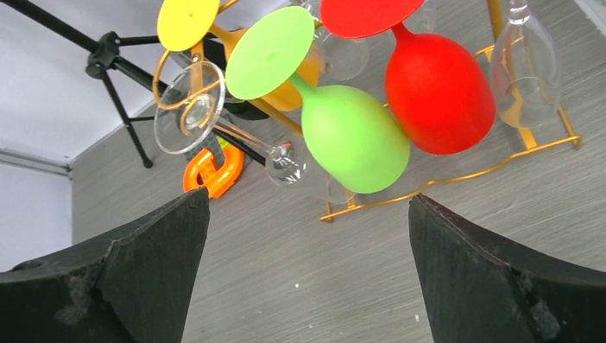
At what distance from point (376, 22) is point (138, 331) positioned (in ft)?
0.622

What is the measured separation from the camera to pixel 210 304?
2.175 ft

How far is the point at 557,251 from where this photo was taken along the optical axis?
422 mm

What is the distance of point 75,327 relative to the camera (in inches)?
2.75

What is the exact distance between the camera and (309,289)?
0.573 m

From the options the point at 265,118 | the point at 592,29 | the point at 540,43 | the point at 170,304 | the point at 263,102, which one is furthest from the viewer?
the point at 265,118

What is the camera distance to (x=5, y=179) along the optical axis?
93.1 centimetres

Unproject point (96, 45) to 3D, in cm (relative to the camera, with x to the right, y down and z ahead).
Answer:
(-30.0, -18.3, 54.0)

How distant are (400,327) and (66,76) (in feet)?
2.642

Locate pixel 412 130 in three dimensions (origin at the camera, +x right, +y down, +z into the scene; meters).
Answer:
(0.094, -0.036, 0.316)

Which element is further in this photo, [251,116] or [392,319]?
[251,116]

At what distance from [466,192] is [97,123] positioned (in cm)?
87.0

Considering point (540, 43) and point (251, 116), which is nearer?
point (540, 43)

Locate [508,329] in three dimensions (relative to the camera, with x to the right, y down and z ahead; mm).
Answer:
(41, 32, 75)

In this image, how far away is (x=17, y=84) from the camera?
774 mm

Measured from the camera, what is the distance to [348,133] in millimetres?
302

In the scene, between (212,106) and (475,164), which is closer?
(212,106)

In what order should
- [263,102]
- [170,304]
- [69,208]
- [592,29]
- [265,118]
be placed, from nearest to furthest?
[170,304] → [263,102] → [592,29] → [265,118] → [69,208]

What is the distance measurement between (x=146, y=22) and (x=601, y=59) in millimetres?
752

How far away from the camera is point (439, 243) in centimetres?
11.3

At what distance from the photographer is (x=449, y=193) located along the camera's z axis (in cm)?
49.9

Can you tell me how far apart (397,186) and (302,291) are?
21.6 centimetres

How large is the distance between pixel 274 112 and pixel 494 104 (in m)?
0.211
